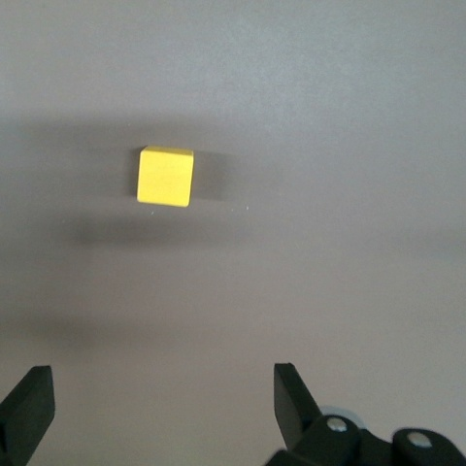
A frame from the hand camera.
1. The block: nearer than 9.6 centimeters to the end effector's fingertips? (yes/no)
No
